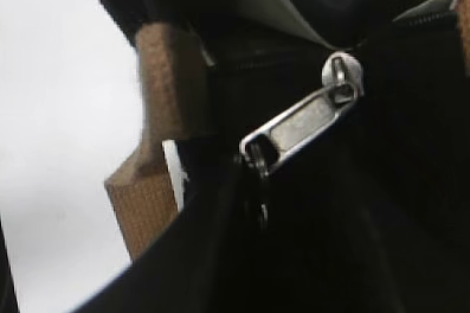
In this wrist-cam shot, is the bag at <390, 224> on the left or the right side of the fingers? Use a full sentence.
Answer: The lateral correction needed for the bag at <390, 224> is to the right.
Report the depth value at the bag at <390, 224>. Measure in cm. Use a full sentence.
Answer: The distance between the camera and the bag at <390, 224> comes out to 9.1 cm.
